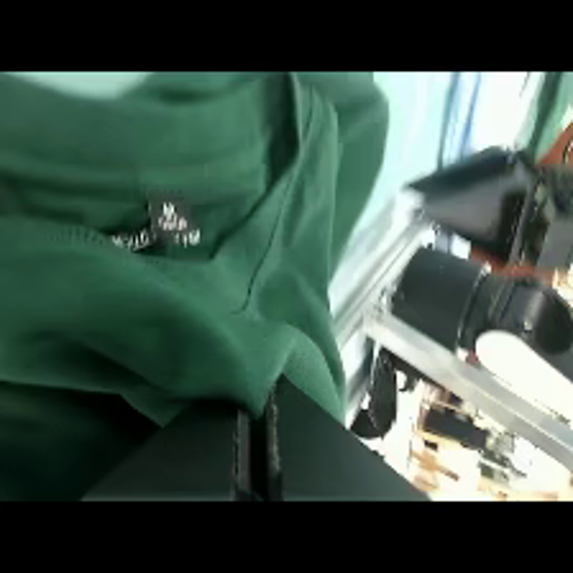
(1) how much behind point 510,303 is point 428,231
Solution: Around 4.6 in
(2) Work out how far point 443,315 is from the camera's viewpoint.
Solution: Around 23.9 in
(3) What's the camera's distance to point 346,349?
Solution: Around 21.6 in
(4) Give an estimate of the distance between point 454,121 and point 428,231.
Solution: Around 4.6 in
